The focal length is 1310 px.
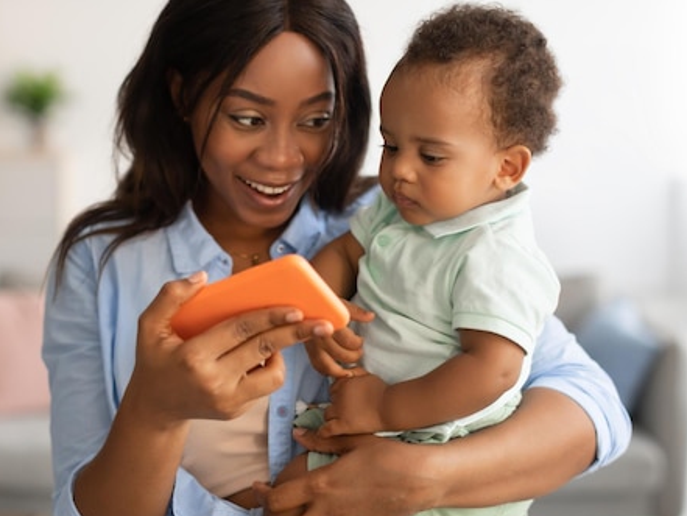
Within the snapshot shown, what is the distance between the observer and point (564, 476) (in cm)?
142

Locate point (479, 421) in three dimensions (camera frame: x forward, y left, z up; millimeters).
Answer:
(1426, -147, -178)

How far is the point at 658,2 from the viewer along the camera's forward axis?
8733 millimetres

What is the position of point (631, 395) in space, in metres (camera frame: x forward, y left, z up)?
(3.99, -0.88, -0.42)

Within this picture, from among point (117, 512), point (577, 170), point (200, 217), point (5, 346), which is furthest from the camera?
point (577, 170)

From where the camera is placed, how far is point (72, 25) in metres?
8.80

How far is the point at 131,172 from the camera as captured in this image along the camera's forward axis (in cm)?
163

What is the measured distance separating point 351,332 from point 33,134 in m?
7.69

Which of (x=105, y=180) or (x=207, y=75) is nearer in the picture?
(x=207, y=75)

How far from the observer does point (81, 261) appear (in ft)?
5.04

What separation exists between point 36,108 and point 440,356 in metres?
7.39

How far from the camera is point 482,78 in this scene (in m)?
1.41

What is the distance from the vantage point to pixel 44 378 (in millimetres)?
4231

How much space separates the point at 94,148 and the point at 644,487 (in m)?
5.82

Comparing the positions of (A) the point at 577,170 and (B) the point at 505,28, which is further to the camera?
(A) the point at 577,170

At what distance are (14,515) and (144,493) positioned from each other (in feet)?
7.89

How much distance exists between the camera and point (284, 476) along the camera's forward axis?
1435mm

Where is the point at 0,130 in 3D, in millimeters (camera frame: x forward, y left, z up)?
(8841, 2320, 865)

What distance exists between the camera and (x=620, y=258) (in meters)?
8.88

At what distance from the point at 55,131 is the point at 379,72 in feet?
23.8

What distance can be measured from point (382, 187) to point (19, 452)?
8.73ft

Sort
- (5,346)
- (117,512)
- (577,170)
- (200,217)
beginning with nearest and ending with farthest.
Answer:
(117,512), (200,217), (5,346), (577,170)

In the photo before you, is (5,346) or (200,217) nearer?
(200,217)
